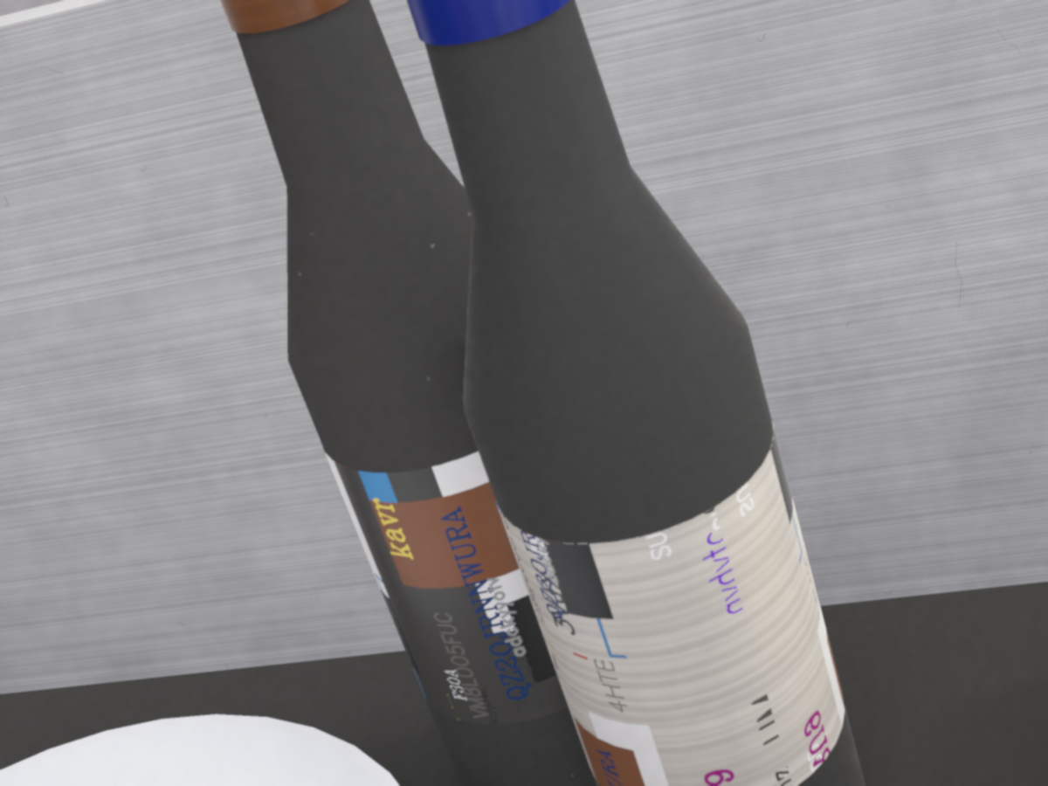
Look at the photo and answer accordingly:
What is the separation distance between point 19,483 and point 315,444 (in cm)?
17.6

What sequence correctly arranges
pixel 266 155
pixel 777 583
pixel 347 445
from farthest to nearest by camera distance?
pixel 266 155 → pixel 347 445 → pixel 777 583

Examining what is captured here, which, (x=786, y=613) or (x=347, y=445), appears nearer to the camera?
(x=786, y=613)

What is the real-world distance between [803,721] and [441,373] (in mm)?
108

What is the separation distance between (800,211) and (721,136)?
49mm

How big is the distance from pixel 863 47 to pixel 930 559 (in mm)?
267

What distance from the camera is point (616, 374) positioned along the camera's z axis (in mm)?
322

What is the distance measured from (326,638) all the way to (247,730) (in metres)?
0.53

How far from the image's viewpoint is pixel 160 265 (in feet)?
2.75

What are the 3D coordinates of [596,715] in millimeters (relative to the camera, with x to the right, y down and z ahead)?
(15, 69, 368)

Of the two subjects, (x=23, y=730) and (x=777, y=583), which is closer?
(x=777, y=583)

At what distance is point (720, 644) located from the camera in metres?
0.35

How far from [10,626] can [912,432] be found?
0.53 meters

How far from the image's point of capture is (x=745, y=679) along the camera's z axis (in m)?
0.35

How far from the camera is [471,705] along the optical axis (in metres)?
0.42

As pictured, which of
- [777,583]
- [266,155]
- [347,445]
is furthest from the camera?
[266,155]

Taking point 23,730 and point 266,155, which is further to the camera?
point 266,155

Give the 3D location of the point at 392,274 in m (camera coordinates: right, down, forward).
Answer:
(-0.028, -0.025, 0.366)

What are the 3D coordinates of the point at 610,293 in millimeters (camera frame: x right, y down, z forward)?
(16, -19, 320)

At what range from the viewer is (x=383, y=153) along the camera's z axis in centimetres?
36.3

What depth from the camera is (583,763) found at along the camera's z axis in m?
0.42

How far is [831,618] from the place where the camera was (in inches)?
18.88

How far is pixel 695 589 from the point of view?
0.34 metres
